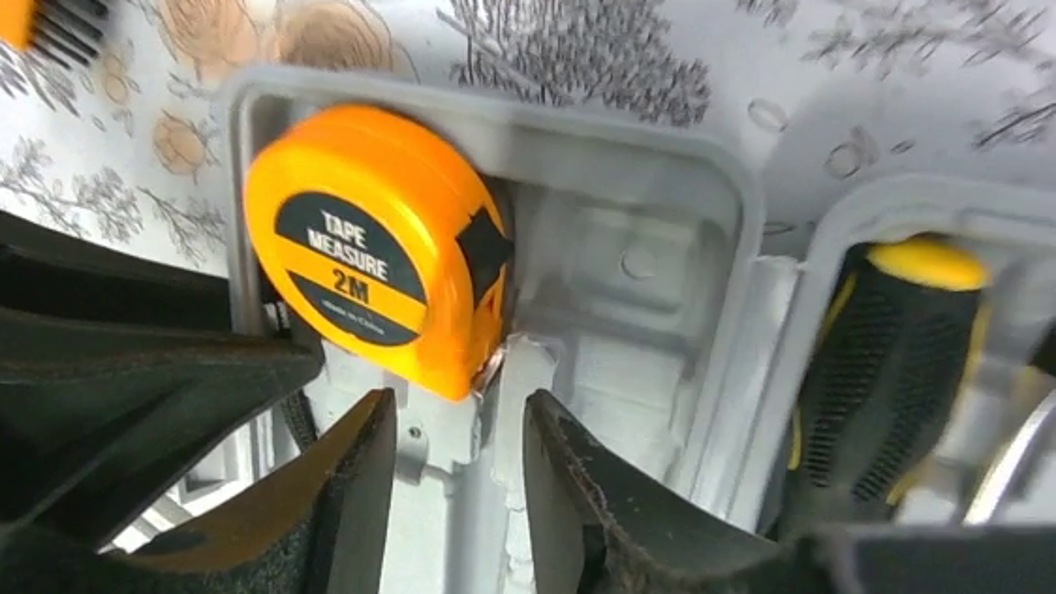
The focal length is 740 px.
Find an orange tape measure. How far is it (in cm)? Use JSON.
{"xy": [371, 250], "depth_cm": 14.8}
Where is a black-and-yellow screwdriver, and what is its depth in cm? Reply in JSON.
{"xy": [878, 344], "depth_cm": 12.2}
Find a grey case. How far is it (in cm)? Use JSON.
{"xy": [643, 288], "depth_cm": 15.5}
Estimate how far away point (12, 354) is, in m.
0.136
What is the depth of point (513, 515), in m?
0.191
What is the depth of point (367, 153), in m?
0.141
